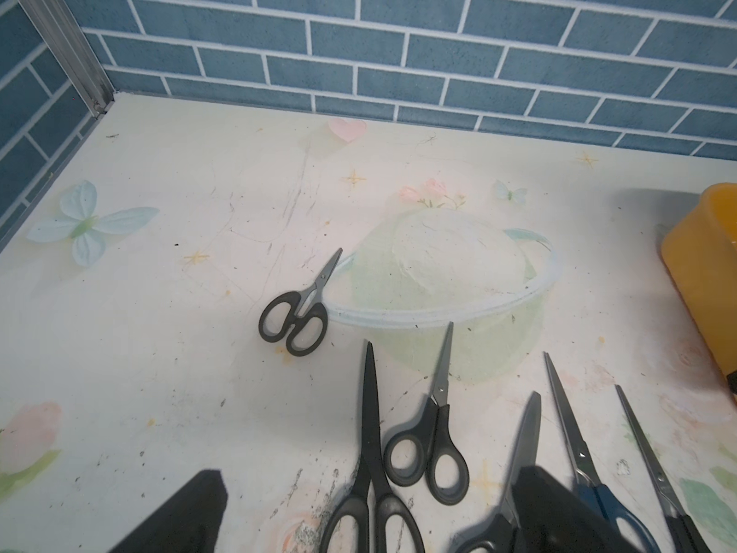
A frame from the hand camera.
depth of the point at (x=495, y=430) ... 244 mm
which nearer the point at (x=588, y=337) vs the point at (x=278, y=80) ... the point at (x=588, y=337)
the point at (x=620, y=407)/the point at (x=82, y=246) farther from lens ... the point at (x=82, y=246)
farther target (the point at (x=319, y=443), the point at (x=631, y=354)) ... the point at (x=631, y=354)
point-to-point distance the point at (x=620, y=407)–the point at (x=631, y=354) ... 56 mm
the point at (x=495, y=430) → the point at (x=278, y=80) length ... 484 mm
